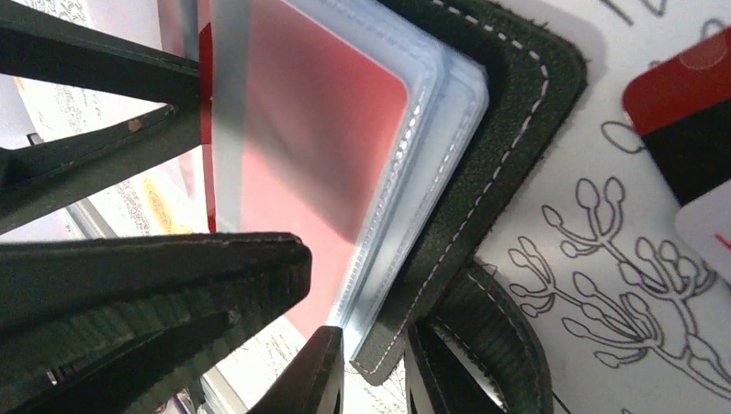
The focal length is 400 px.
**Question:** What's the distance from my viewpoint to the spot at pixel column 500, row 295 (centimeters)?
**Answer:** 7.2

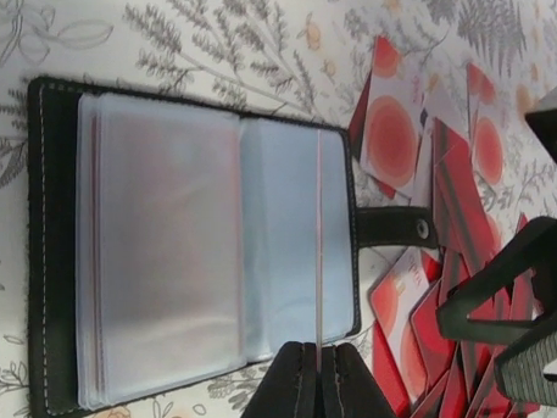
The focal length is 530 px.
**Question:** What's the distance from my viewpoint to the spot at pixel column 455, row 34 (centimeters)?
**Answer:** 38.0

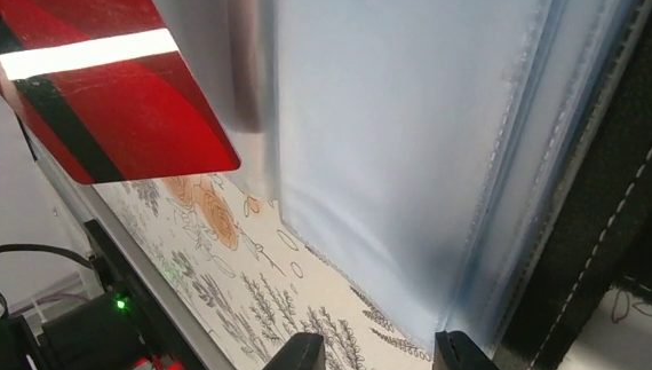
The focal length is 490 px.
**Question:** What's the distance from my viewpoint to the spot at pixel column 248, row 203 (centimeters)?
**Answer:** 17.9

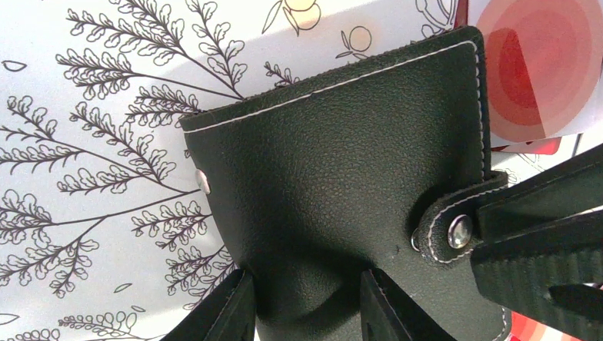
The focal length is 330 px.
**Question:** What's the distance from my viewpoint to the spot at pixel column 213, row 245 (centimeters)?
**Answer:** 9.6

